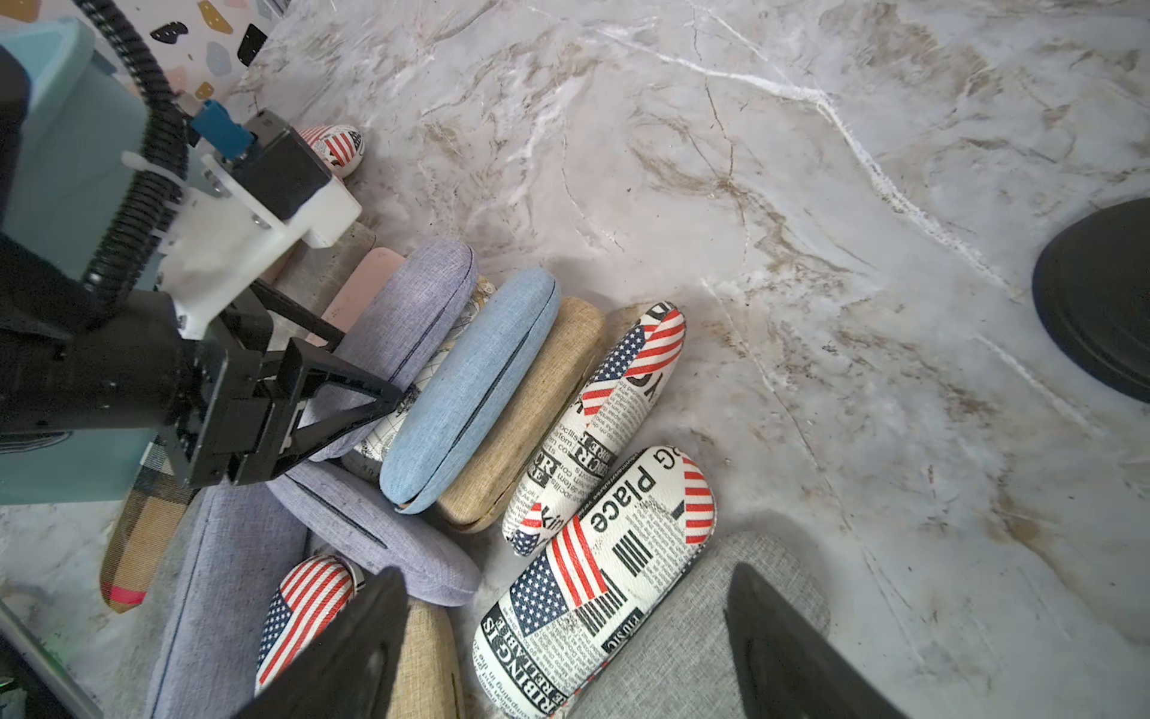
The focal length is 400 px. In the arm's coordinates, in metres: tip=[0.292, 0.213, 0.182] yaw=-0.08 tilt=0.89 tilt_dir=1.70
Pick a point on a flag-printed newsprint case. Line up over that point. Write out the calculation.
Flag-printed newsprint case: pixel (592, 592)
Spot straight below the gripper: (629, 561)
Gap right in the picture ≈ -0.021 m
Gap up in the picture ≈ -0.014 m
Picture right, in the arm's axes = (cos(yaw), sin(yaw)) = (cos(-0.08), sin(-0.08)) = (0.997, -0.080)
Picture up, in the arm's axes = (-sin(yaw), cos(yaw)) = (0.080, 0.997)
Move = gap right × picture right + gap up × picture up = -0.021 × (0.997, -0.080) + (-0.014) × (0.080, 0.997) = (-0.022, -0.012) m
Goal = tip + move = (0.292, 0.213) + (-0.022, -0.012) = (0.270, 0.201) m
Length of the move = √((-0.022)² + (-0.012)²) = 0.025 m
Lined up before moving (within 0.02 m)? 0.025 ≥ 0.02, so no
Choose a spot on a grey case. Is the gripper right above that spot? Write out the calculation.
Grey case: pixel (684, 622)
Spot straight below the gripper: (629, 561)
Gap right in the picture ≈ 0.025 m
Gap up in the picture ≈ -0.024 m
Picture right, in the arm's axes = (cos(yaw), sin(yaw)) = (cos(-0.08), sin(-0.08)) = (0.997, -0.080)
Picture up, in the arm's axes = (-sin(yaw), cos(yaw)) = (0.080, 0.997)
Move = gap right × picture right + gap up × picture up = 0.025 × (0.997, -0.080) + (-0.024) × (0.080, 0.997) = (0.023, -0.026) m
Goal = tip + move = (0.292, 0.213) + (0.023, -0.026) = (0.315, 0.187) m
Length of the move = √(0.023² + (-0.026)²) = 0.035 m
Lined up (within 0.02 m)? 0.035 ≥ 0.02, so no
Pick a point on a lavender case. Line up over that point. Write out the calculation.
Lavender case: pixel (423, 292)
Spot straight below the gripper: (629, 561)
Gap right in the picture ≈ -0.111 m
Gap up in the picture ≈ 0.137 m
Picture right, in the arm's axes = (cos(yaw), sin(yaw)) = (cos(-0.08), sin(-0.08)) = (0.997, -0.080)
Picture up, in the arm's axes = (-sin(yaw), cos(yaw)) = (0.080, 0.997)
Move = gap right × picture right + gap up × picture up = -0.111 × (0.997, -0.080) + 0.137 × (0.080, 0.997) = (-0.100, 0.145) m
Goal = tip + move = (0.292, 0.213) + (-0.100, 0.145) = (0.192, 0.358) m
Length of the move = √((-0.100)² + 0.145²) = 0.176 m
Lined up before moving (within 0.02 m)? 0.176 ≥ 0.02, so no
